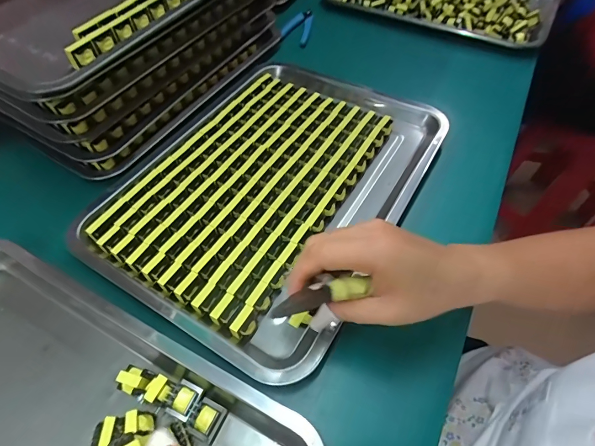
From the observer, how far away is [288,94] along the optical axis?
1.614 feet

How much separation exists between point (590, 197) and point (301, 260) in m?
1.432

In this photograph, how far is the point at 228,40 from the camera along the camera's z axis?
53.2cm

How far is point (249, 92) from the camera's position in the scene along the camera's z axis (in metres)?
0.498

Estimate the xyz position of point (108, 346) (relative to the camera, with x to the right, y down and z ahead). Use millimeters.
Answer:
(-163, 106, 306)

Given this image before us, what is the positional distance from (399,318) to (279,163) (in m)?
0.232

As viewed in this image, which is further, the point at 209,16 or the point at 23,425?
the point at 209,16

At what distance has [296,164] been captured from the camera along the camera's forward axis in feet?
1.348

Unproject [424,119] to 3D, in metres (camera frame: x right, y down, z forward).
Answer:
(0.166, -0.136, 0.464)

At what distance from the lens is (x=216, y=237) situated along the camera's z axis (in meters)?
0.354

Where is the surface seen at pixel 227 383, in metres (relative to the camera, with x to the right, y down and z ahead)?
(-0.053, 0.121, 0.267)

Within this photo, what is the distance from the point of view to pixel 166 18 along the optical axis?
0.393m

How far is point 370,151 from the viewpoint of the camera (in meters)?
0.423

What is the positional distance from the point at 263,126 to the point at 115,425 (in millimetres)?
343

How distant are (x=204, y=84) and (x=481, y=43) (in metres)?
0.437

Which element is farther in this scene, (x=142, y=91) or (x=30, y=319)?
(x=142, y=91)

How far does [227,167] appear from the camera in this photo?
1.345 feet

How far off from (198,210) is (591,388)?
351 millimetres

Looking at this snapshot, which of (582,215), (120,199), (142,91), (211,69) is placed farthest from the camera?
(582,215)

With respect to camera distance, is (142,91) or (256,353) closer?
(256,353)

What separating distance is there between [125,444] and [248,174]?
270mm

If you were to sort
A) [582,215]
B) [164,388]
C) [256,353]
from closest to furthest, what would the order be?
[164,388], [256,353], [582,215]

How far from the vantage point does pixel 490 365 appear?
1.210 ft
